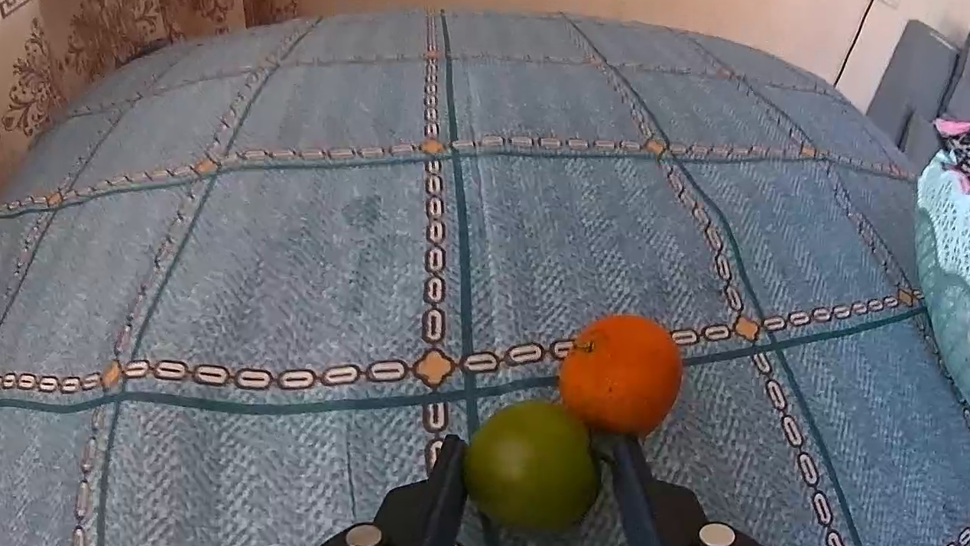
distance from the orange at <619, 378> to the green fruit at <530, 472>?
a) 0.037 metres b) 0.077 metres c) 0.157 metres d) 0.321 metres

a

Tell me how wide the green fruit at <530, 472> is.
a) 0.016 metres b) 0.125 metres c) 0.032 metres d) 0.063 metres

c

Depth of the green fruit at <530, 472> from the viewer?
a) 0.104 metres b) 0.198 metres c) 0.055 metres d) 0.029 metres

a

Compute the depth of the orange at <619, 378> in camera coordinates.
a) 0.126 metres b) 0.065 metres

a

